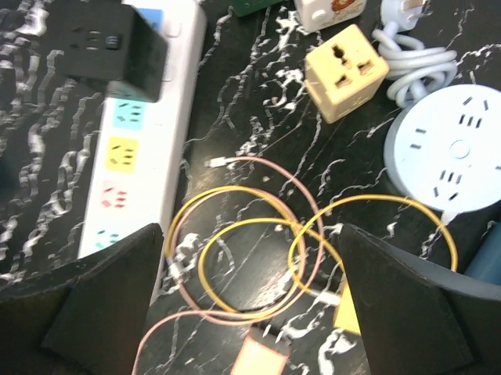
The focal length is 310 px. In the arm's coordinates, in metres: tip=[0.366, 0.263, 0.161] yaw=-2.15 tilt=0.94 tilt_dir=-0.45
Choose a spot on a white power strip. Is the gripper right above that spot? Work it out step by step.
White power strip: at (143, 134)
Going straight down, the gripper lands at: (276, 220)
Gap right in the picture ≈ -0.125 m
Gap up in the picture ≈ 0.081 m
Picture right, in the arm's axes = (cos(yaw), sin(yaw)) = (cos(-2.15), sin(-2.15)) = (-0.547, -0.837)
Picture up, in the arm's axes = (-sin(yaw), cos(yaw)) = (0.837, -0.547)
Move = gap right * picture right + gap up * picture up = -0.125 * (-0.547, -0.837) + 0.081 * (0.837, -0.547) = (0.136, 0.060) m
Target = tip + move = (0.366, 0.263) + (0.136, 0.060) = (0.502, 0.323) m
Length of the move = sqrt(0.136^2 + 0.060^2) = 0.149 m
Lined up (within 0.02 m)? 0.149 >= 0.02, so no
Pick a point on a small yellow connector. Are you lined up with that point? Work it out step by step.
Small yellow connector: at (347, 70)
Going straight down, the gripper lands at: (276, 220)
Gap right in the picture ≈ 0.058 m
Gap up in the picture ≈ 0.111 m
Picture right, in the arm's axes = (cos(yaw), sin(yaw)) = (cos(-2.15), sin(-2.15)) = (-0.547, -0.837)
Picture up, in the arm's axes = (-sin(yaw), cos(yaw)) = (0.837, -0.547)
Move = gap right * picture right + gap up * picture up = 0.058 * (-0.547, -0.837) + 0.111 * (0.837, -0.547) = (0.061, -0.109) m
Target = tip + move = (0.366, 0.263) + (0.061, -0.109) = (0.427, 0.154) m
Length of the move = sqrt(0.061^2 + (-0.109)^2) = 0.125 m
Lined up (within 0.02 m)? 0.125 >= 0.02, so no
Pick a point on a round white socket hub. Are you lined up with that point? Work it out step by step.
Round white socket hub: at (442, 144)
Going straight down, the gripper lands at: (276, 220)
Gap right in the picture ≈ 0.133 m
Gap up in the picture ≈ 0.061 m
Picture right, in the arm's axes = (cos(yaw), sin(yaw)) = (cos(-2.15), sin(-2.15)) = (-0.547, -0.837)
Picture up, in the arm's axes = (-sin(yaw), cos(yaw)) = (0.837, -0.547)
Move = gap right * picture right + gap up * picture up = 0.133 * (-0.547, -0.837) + 0.061 * (0.837, -0.547) = (-0.022, -0.145) m
Target = tip + move = (0.366, 0.263) + (-0.022, -0.145) = (0.344, 0.118) m
Length of the move = sqrt((-0.022)^2 + (-0.145)^2) = 0.147 m
Lined up (within 0.02 m)? 0.147 >= 0.02, so no
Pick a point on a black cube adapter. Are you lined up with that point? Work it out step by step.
Black cube adapter: at (112, 47)
Going straight down, the gripper lands at: (276, 220)
Gap right in the picture ≈ -0.115 m
Gap up in the picture ≈ 0.132 m
Picture right, in the arm's axes = (cos(yaw), sin(yaw)) = (cos(-2.15), sin(-2.15)) = (-0.547, -0.837)
Picture up, in the arm's axes = (-sin(yaw), cos(yaw)) = (0.837, -0.547)
Move = gap right * picture right + gap up * picture up = -0.115 * (-0.547, -0.837) + 0.132 * (0.837, -0.547) = (0.173, 0.024) m
Target = tip + move = (0.366, 0.263) + (0.173, 0.024) = (0.539, 0.287) m
Length of the move = sqrt(0.173^2 + 0.024^2) = 0.175 m
Lined up (within 0.02 m)? 0.175 >= 0.02, so no
